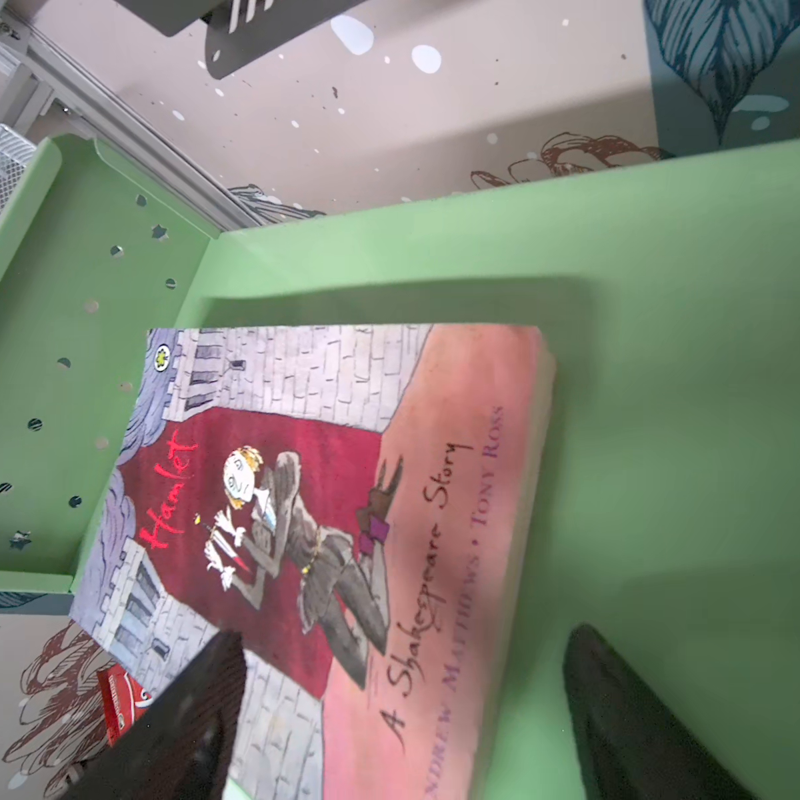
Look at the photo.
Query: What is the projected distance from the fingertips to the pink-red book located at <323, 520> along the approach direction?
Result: The forward distance from the fingertips along the approach axis to the pink-red book located at <323, 520> is 0.044 m.
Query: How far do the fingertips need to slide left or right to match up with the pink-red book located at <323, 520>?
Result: To line the gripper up with the pink-red book located at <323, 520>, it needs to move 0.023 m to the left.
